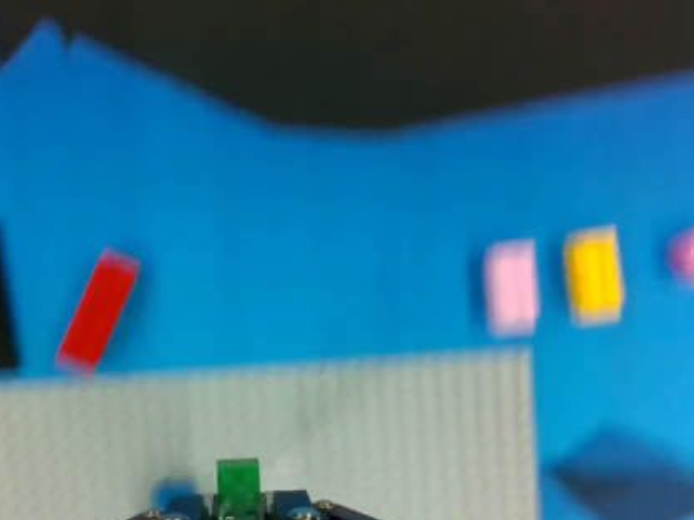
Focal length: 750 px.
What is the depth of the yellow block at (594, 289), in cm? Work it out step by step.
Physical span ≈ 3.9 cm
Endpoints: (587, 231), (599, 323)
Span in pixels = √((599 - 587)² + (323 - 231)²) = 93 px
Distance from the camera = focal length · physical span / span in pixels = 750 · 3.9 / 93 = 31.5 cm
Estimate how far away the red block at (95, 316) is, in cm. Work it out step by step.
Physical span ≈ 4.9 cm
Endpoints: (73, 367), (123, 255)
Span in pixels = √((123 - 73)² + (367 - 255)²) = 123 px
Distance from the camera = focal length · physical span / span in pixels = 750 · 4.9 / 123 = 29.9 cm
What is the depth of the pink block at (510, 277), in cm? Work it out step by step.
Physical span ≈ 3.9 cm
Endpoints: (508, 243), (515, 335)
Span in pixels = √((515 - 508)² + (335 - 243)²) = 92 px
Distance from the camera = focal length · physical span / span in pixels = 750 · 3.9 / 92 = 31.8 cm
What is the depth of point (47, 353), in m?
0.307
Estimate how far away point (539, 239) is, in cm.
30.7
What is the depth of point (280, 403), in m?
0.310
